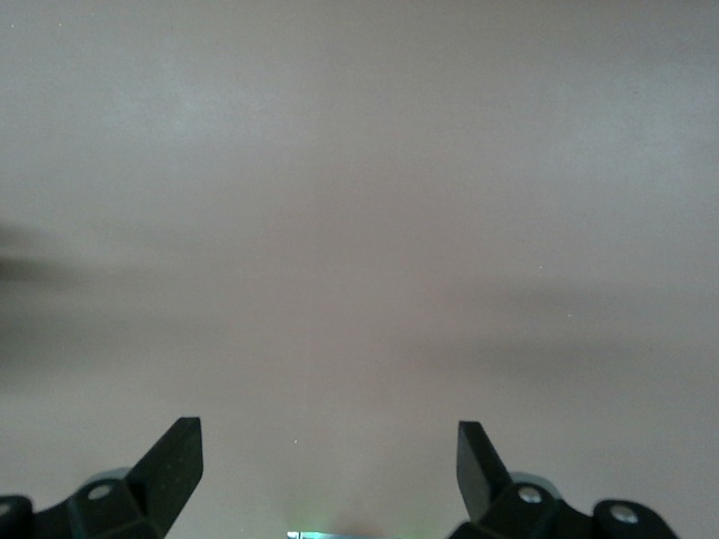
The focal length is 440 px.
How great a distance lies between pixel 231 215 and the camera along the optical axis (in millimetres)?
570

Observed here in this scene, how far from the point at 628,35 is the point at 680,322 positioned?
37.7cm

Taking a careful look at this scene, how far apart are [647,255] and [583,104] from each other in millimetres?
215

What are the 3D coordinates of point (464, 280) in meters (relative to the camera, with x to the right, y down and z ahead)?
(0.136, 0.012, 0.581)

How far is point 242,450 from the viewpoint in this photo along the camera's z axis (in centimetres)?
64.5

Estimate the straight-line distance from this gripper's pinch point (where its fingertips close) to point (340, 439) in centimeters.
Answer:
50.9

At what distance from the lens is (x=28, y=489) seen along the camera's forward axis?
668mm

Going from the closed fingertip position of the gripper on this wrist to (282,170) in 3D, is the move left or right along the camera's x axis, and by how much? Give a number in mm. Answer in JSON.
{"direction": "left", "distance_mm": 91}

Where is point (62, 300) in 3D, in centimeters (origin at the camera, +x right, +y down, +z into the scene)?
(-41.9, 4.1, 60.1)

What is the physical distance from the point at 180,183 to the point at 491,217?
407mm

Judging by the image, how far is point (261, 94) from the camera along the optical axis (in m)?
0.538

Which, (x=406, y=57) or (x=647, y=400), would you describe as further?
(x=647, y=400)

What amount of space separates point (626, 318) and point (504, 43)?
1.290 feet

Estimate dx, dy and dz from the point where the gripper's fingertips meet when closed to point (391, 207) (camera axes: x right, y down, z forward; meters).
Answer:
(0.048, -0.143, 0.400)

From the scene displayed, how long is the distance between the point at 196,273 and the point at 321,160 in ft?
0.751

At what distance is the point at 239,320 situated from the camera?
1.972 ft

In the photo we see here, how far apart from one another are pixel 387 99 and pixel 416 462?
0.509 m

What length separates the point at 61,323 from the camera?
1.997 feet

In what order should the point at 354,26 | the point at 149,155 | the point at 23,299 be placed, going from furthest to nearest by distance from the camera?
the point at 23,299 > the point at 149,155 > the point at 354,26

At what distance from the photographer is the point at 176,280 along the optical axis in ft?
1.939

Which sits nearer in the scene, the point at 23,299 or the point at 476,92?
the point at 476,92

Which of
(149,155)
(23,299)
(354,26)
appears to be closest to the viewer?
(354,26)

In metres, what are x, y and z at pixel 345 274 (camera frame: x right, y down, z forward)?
(-0.023, 0.004, 0.584)

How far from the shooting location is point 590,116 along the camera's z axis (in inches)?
21.02

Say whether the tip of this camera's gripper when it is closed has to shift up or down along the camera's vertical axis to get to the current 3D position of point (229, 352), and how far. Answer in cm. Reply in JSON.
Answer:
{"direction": "down", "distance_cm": 5.4}

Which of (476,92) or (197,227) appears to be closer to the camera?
(476,92)

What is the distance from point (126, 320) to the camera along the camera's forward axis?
606mm
